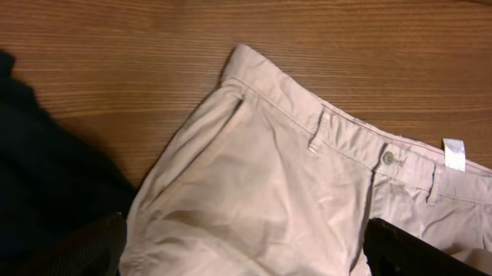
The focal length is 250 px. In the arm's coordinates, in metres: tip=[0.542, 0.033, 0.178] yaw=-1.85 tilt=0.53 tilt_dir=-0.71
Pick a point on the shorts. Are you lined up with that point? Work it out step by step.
Shorts: pixel (274, 176)
Where the gripper would land: (206, 173)
Error right in the picture ≈ 0.078 m
Error up in the picture ≈ -0.006 m
Picture right, in the arm's axes = (cos(yaw), sin(yaw)) = (cos(-1.85), sin(-1.85)) = (-0.276, -0.961)
Picture up, in the arm's axes = (-sin(yaw), cos(yaw)) = (0.961, -0.276)
Move = error right × picture right + error up × picture up = 0.078 × (-0.276, -0.961) + (-0.006) × (0.961, -0.276) = (-0.027, -0.073) m
Target = tip + move = (0.542, 0.033) + (-0.027, -0.073) = (0.515, -0.040) m
Distance to move = √((-0.027)² + (-0.073)²) = 0.078 m
Lined up (within 0.02 m)? 0.078 ≥ 0.02, so no
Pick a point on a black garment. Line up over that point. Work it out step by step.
Black garment: pixel (65, 188)
Where the gripper would land: (206, 173)
Error right in the picture ≈ -0.131 m
Error up in the picture ≈ -0.010 m
Picture right, in the arm's axes = (cos(yaw), sin(yaw)) = (cos(-1.85), sin(-1.85)) = (-0.276, -0.961)
Picture up, in the arm's axes = (-sin(yaw), cos(yaw)) = (0.961, -0.276)
Move = error right × picture right + error up × picture up = -0.131 × (-0.276, -0.961) + (-0.010) × (0.961, -0.276) = (0.027, 0.129) m
Target = tip + move = (0.542, 0.033) + (0.027, 0.129) = (0.569, 0.162) m
Distance to move = √(0.027² + 0.129²) = 0.132 m
Lined up to begin with (within 0.02 m)? 0.132 ≥ 0.02, so no
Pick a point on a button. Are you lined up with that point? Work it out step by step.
Button: pixel (388, 157)
Where the gripper would land: (206, 173)
Error right in the picture ≈ 0.234 m
Error up in the picture ≈ 0.016 m
Picture right, in the arm's axes = (cos(yaw), sin(yaw)) = (cos(-1.85), sin(-1.85)) = (-0.276, -0.961)
Picture up, in the arm's axes = (-sin(yaw), cos(yaw)) = (0.961, -0.276)
Move = error right × picture right + error up × picture up = 0.234 × (-0.276, -0.961) + 0.016 × (0.961, -0.276) = (-0.049, -0.229) m
Target = tip + move = (0.542, 0.033) + (-0.049, -0.229) = (0.493, -0.196) m
Distance to move = √((-0.049)² + (-0.229)²) = 0.234 m
Lined up (within 0.02 m)? 0.234 ≥ 0.02, so no
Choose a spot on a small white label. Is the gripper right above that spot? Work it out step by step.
Small white label: pixel (455, 159)
Where the gripper would land: (206, 173)
Error right in the picture ≈ 0.350 m
Error up in the picture ≈ 0.012 m
Picture right, in the arm's axes = (cos(yaw), sin(yaw)) = (cos(-1.85), sin(-1.85)) = (-0.276, -0.961)
Picture up, in the arm's axes = (-sin(yaw), cos(yaw)) = (0.961, -0.276)
Move = error right × picture right + error up × picture up = 0.350 × (-0.276, -0.961) + 0.012 × (0.961, -0.276) = (-0.085, -0.340) m
Target = tip + move = (0.542, 0.033) + (-0.085, -0.340) = (0.457, -0.307) m
Distance to move = √((-0.085)² + (-0.340)²) = 0.350 m
Lined up (within 0.02 m)? 0.350 ≥ 0.02, so no
